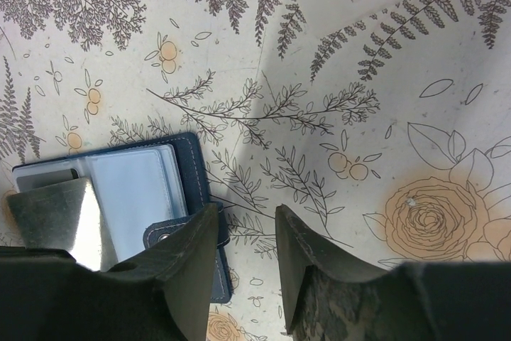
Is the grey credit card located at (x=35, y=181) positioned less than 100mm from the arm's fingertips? no
